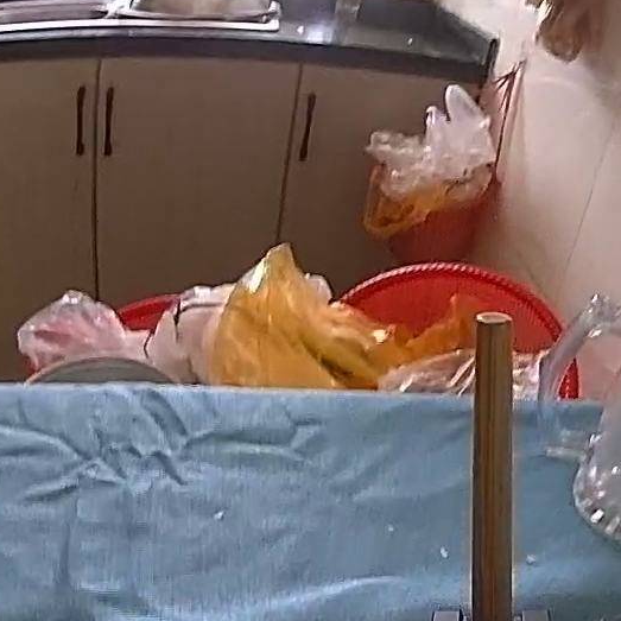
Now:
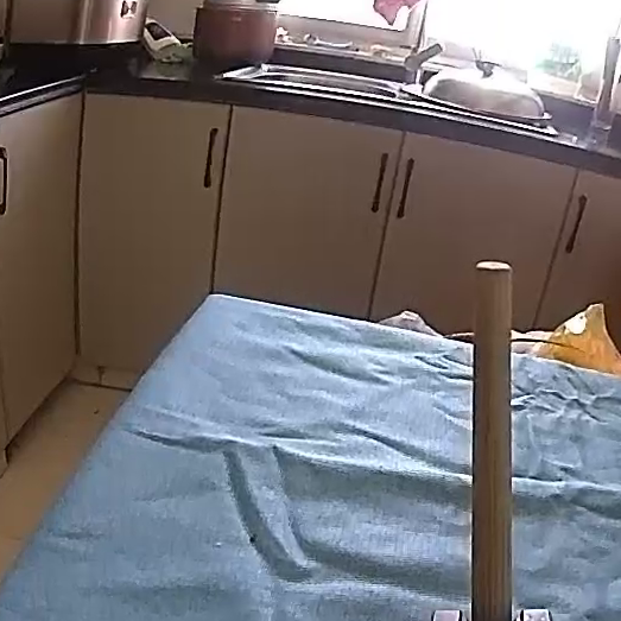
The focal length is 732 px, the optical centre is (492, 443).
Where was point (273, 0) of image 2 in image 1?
out of view
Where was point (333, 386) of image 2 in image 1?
out of view
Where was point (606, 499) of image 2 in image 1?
out of view
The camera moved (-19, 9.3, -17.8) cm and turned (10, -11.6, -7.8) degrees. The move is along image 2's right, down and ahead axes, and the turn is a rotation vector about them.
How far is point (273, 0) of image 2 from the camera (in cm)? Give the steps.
In image 1: out of view, so can't triangulate
Depth by eye ≈ 151.6 cm
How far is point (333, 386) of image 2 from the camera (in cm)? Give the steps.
In image 1: out of view, so can't triangulate
Depth by eye ≈ 53.3 cm
